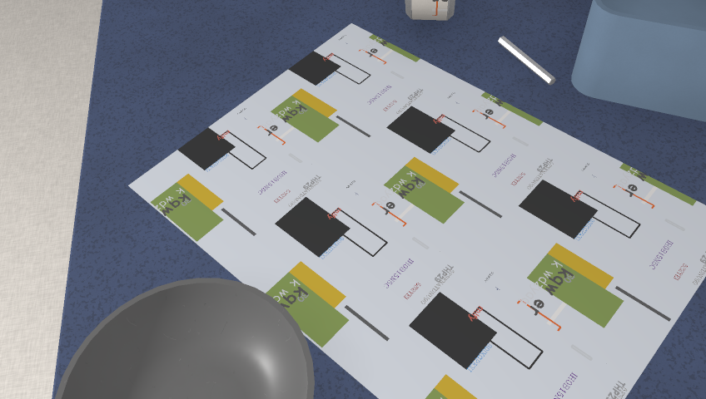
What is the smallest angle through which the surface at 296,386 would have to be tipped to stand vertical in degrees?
36
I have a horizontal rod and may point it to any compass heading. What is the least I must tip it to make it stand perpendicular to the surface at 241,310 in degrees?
34
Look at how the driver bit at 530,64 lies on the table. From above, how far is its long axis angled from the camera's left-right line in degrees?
60
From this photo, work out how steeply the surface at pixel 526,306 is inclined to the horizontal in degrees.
0
